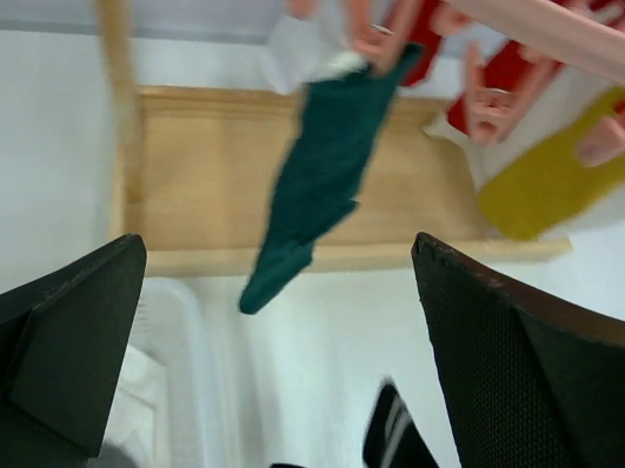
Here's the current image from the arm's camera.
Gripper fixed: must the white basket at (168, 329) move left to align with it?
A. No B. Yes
A

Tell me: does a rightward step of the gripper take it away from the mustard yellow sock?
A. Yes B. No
B

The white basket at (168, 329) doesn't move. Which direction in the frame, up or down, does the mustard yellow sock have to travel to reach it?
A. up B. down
B

